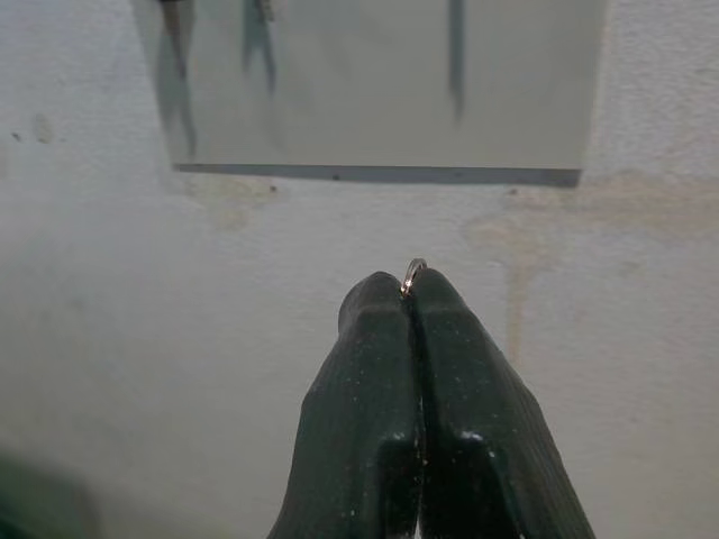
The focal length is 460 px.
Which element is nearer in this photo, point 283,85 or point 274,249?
point 283,85

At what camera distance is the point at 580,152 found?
244 mm

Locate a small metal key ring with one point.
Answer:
[411,275]

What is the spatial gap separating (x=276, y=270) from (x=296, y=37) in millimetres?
173

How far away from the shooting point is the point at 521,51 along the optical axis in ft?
0.764

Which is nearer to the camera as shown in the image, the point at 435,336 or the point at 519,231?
the point at 435,336

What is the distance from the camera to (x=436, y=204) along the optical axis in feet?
0.954

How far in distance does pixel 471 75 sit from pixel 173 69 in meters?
0.210

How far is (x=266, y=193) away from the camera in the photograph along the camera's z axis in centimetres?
33.9

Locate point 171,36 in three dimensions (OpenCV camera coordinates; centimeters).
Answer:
(-12.9, -15.6, 31.1)

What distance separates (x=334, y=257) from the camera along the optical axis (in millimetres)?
341

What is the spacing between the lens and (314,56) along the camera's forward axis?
0.910ft

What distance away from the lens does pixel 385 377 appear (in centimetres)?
6.4

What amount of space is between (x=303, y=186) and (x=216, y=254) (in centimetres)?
11.5

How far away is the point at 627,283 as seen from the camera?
26.6 cm

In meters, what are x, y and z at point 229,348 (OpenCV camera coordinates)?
(-0.124, 0.081, 0.436)

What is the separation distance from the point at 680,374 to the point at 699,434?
0.048 metres

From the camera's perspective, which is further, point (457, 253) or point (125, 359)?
point (125, 359)
